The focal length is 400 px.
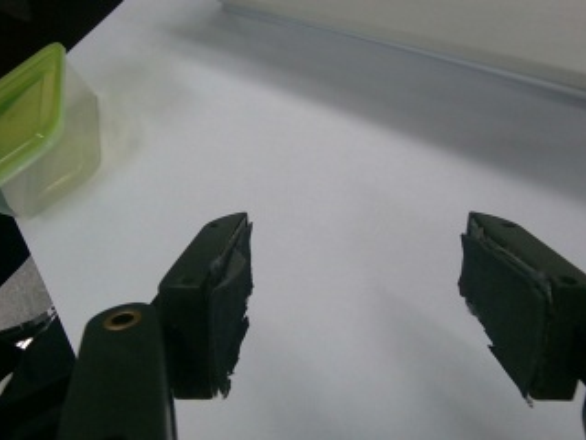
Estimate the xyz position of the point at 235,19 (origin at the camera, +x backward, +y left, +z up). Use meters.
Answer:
(-0.350, 0.049, 0.175)

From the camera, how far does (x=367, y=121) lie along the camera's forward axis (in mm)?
225

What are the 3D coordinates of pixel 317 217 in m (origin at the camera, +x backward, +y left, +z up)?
(-0.211, -0.014, 0.001)

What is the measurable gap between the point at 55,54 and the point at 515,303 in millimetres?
410

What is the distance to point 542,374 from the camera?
0.228 feet

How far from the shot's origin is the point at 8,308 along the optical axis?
1.453 m

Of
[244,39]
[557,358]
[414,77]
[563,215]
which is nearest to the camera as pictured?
[557,358]

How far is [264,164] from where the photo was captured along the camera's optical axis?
248mm

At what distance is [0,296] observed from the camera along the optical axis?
150.4 centimetres

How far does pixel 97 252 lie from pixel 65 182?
0.313 feet

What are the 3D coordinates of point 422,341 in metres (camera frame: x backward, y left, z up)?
(-0.158, -0.053, -0.049)

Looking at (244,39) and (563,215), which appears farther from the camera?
(244,39)

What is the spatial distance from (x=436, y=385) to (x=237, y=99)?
22.9 cm

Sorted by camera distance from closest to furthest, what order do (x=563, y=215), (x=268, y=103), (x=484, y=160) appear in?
(x=563, y=215) < (x=484, y=160) < (x=268, y=103)

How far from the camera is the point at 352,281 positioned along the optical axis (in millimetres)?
184

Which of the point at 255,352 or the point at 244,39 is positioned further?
the point at 244,39

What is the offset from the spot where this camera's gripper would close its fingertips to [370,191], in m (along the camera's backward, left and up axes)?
(-0.092, -0.023, 0.021)

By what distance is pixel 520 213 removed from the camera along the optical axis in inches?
6.36

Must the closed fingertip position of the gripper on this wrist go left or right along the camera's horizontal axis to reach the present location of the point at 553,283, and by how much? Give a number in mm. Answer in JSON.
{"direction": "right", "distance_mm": 28}

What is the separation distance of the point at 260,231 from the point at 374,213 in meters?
0.065

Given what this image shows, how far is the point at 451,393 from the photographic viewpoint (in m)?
0.144

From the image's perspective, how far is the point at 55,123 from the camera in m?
0.292

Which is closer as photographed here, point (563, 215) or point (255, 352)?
point (563, 215)

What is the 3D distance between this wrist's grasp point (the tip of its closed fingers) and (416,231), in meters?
0.080

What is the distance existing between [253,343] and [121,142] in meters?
0.222

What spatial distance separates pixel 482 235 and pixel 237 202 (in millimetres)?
173

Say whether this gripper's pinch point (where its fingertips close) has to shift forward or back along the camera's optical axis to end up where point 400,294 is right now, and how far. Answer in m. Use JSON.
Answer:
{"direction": "forward", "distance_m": 0.060}
